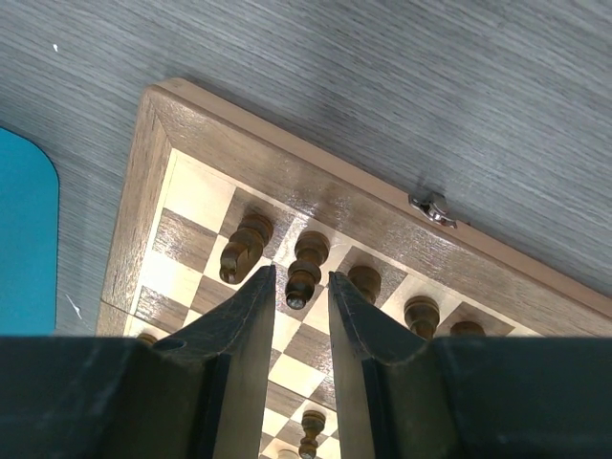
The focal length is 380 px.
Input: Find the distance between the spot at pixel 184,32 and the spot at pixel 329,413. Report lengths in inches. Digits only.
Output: 9.2
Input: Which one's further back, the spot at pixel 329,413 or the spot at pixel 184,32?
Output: spot at pixel 329,413
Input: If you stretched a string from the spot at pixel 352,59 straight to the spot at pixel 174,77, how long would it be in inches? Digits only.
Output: 3.4
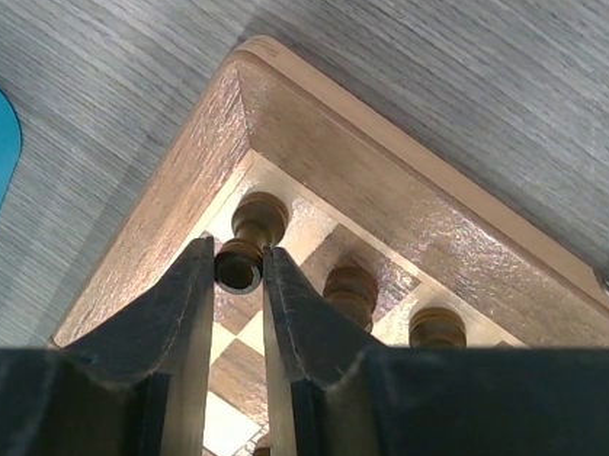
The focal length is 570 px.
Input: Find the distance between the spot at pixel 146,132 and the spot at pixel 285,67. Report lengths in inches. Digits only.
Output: 2.5
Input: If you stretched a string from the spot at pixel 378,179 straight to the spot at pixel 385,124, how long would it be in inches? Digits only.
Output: 0.8
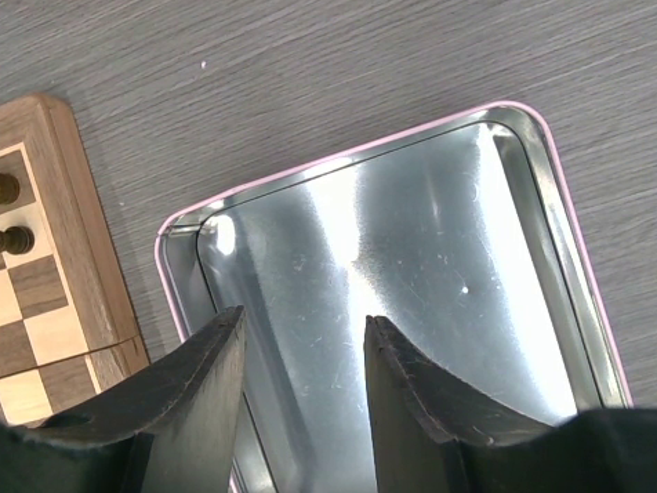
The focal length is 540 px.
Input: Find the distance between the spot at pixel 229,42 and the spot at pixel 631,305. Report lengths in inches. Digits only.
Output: 9.8
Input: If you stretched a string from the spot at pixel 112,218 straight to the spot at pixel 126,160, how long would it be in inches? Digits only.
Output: 1.4
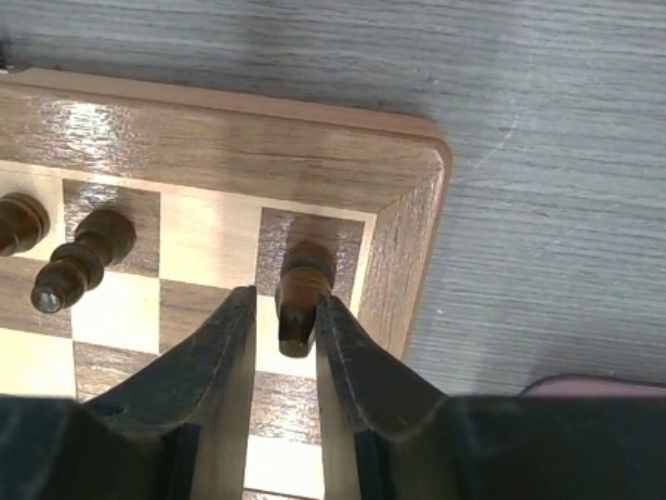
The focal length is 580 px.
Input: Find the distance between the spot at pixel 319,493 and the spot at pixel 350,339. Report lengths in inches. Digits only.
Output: 5.4
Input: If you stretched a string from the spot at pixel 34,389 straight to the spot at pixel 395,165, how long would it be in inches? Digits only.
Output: 6.0
